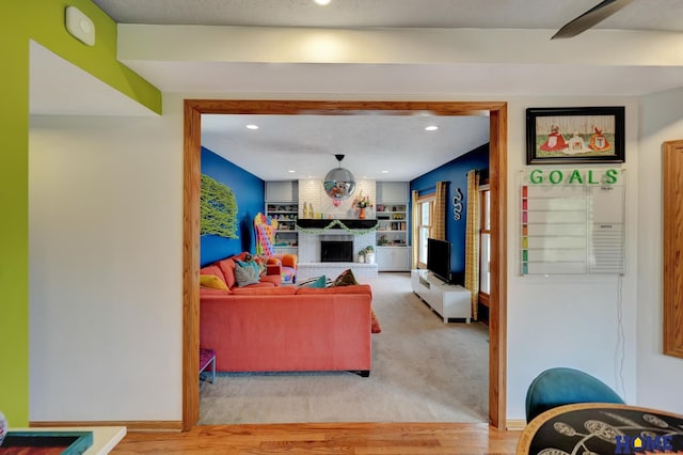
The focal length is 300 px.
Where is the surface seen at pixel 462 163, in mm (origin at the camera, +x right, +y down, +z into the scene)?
(1967, -1031, 4871)

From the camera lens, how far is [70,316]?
2.05 meters

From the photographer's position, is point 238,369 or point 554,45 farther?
point 238,369

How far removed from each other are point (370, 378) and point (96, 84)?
2973mm

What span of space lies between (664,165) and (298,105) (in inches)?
98.4

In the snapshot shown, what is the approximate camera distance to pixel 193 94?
208 centimetres

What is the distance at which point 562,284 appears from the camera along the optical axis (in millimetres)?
2133

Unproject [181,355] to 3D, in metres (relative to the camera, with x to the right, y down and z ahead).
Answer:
(-1.10, 0.88, 2.07)

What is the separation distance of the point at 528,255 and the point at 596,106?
3.75ft

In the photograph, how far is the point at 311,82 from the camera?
194 cm

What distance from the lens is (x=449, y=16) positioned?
1.61m

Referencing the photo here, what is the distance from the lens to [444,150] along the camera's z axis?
4.46m

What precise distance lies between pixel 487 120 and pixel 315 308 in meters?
2.61

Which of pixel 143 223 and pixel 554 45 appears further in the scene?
pixel 143 223

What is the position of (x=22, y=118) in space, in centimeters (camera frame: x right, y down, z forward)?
(-126, -43, 119)

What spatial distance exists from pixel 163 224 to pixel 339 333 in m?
1.77

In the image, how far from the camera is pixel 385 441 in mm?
2014

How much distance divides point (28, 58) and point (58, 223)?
4.13ft

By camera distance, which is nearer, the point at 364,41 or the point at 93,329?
the point at 364,41

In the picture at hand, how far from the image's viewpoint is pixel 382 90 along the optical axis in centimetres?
205

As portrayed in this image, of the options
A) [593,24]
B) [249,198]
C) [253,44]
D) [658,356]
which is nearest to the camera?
[593,24]

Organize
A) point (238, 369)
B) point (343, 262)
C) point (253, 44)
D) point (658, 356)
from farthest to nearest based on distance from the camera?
point (343, 262) > point (238, 369) > point (658, 356) > point (253, 44)

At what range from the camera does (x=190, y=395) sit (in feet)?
6.87
